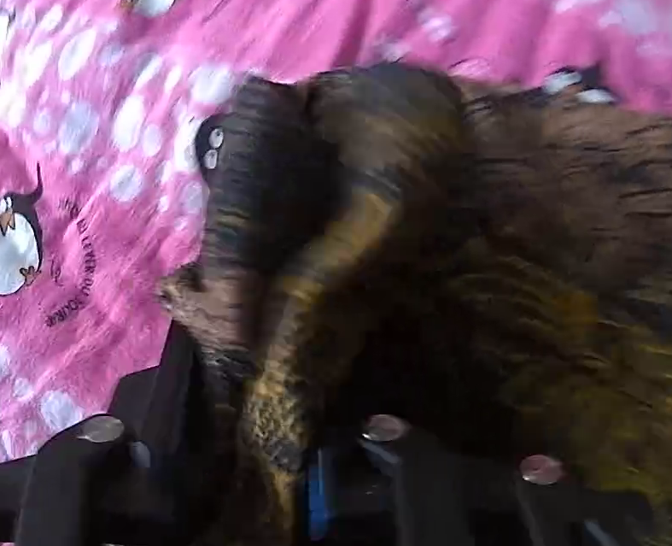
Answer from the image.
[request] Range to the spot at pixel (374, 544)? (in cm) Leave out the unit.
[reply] 7.5
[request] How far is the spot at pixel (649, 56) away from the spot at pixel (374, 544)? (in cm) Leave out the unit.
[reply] 17.6
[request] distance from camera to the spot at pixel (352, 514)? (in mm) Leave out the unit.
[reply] 72
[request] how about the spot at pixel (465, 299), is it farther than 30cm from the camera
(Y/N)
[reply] N
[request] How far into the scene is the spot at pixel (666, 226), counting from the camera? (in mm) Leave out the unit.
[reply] 120
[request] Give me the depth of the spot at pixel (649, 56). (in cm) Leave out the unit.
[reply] 15.4
